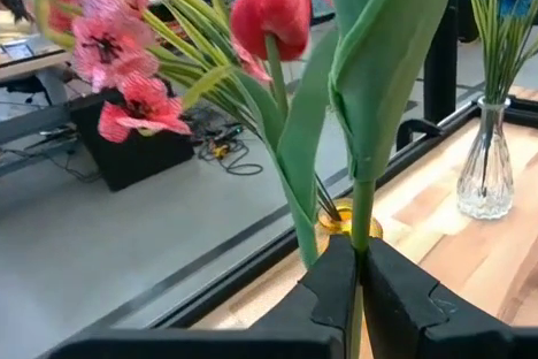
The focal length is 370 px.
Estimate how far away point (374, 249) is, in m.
0.095
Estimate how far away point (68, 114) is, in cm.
215.9
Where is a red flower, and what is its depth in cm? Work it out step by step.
Position in the image: (278, 13)
Opposite edges: (230, 18), (310, 18)
Apparent size = 310 - 230 = 80 px
Real size: about 3.2 cm
Distance = focal length * real size / apparent size = 370 * 3.2 / 80 = 14.8 cm
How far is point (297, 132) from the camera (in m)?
0.151
